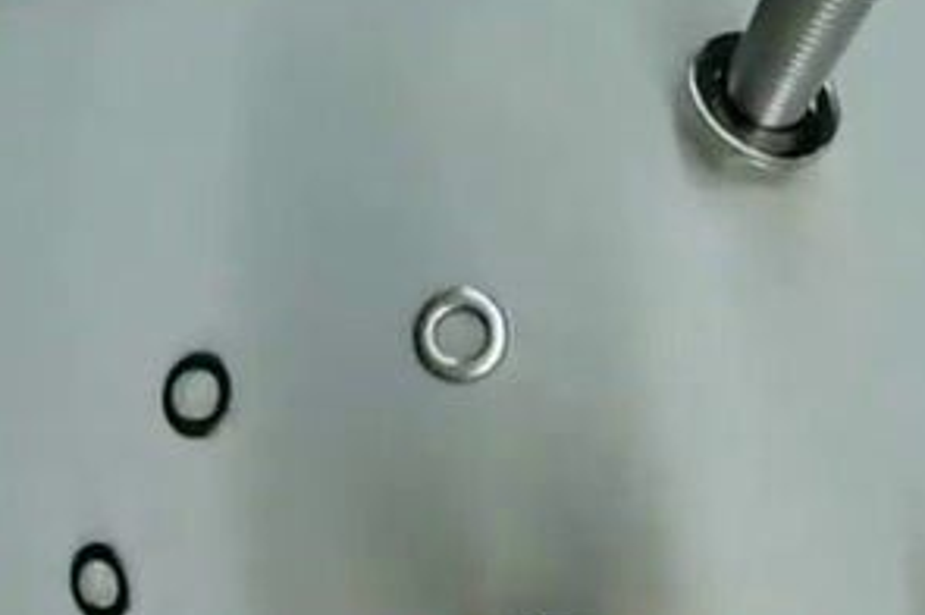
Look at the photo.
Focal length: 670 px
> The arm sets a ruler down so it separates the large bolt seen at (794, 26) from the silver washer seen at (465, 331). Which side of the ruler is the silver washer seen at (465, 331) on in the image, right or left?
left
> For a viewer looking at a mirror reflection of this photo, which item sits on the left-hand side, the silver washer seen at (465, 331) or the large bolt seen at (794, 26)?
the large bolt
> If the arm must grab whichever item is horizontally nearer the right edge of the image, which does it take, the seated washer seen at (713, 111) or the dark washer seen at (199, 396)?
the seated washer
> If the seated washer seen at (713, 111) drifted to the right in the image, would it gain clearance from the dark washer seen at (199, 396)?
yes
